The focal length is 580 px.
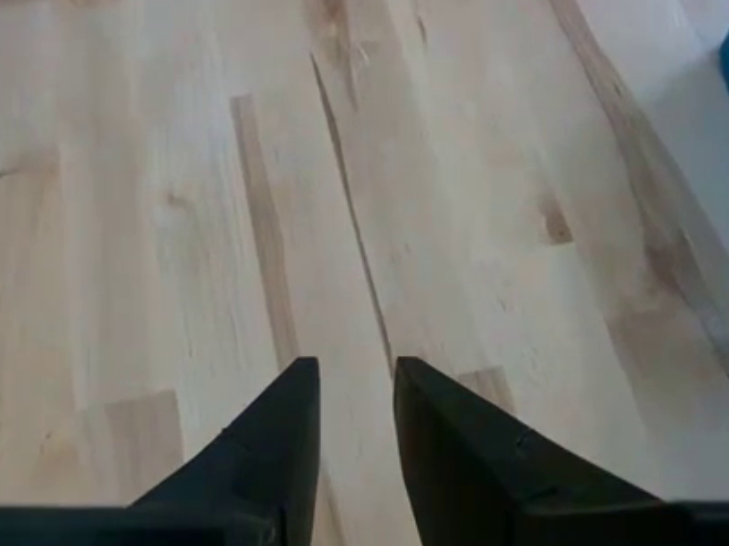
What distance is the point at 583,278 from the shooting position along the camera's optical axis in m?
0.245

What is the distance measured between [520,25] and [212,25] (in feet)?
0.502

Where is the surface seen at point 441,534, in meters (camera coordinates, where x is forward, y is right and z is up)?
(0.085, 0.011, -0.038)

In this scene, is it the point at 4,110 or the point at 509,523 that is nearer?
the point at 509,523

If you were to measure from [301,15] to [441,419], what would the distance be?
0.867 ft

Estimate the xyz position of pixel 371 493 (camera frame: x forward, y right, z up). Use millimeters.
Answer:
(219, 2, -83)

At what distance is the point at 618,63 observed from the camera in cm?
28.0

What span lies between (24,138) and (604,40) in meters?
0.284

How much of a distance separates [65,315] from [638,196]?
253mm

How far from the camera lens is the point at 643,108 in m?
0.271

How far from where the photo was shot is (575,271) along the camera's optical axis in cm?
24.6

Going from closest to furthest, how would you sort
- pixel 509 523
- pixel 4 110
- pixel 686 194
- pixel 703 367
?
pixel 509 523, pixel 703 367, pixel 686 194, pixel 4 110

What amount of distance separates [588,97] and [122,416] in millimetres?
247

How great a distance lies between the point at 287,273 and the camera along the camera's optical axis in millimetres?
250

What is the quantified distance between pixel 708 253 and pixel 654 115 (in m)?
0.067

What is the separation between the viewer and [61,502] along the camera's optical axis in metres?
0.220

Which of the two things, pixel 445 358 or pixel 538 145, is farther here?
pixel 538 145

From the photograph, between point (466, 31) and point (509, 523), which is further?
point (466, 31)

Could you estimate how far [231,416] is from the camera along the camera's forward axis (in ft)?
0.754

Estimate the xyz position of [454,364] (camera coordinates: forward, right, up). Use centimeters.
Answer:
(23.5, 3.5, -3.6)

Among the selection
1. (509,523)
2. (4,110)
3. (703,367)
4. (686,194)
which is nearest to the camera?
(509,523)

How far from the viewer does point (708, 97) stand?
10.70 inches

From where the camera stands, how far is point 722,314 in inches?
9.39
